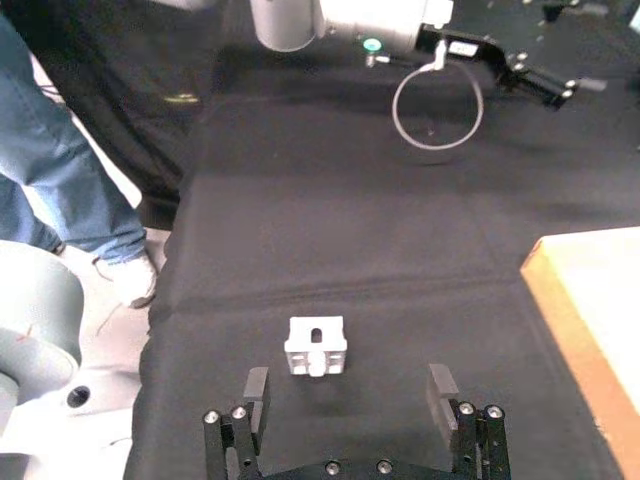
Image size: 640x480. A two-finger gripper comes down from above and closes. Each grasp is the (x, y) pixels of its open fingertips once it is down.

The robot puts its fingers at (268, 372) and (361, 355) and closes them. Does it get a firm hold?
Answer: Yes

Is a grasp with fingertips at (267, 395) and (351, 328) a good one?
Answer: Yes

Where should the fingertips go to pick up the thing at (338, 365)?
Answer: [[267, 371], [363, 359]]

